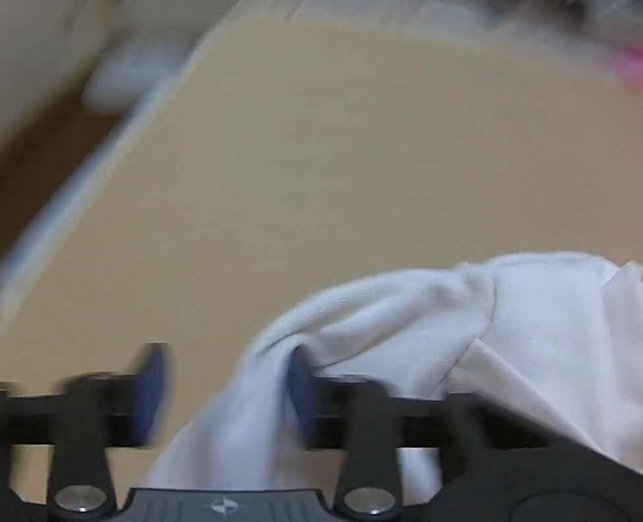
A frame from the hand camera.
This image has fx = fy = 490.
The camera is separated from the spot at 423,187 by 672 millimetres.
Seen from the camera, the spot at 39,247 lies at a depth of 515 millimetres.
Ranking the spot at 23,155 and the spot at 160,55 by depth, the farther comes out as the spot at 160,55.
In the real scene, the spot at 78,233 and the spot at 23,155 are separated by 1188 millimetres, point to point.
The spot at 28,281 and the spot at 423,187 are 517 millimetres apart.
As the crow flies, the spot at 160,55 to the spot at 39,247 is 1507 millimetres.
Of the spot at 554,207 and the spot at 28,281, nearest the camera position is the spot at 28,281.
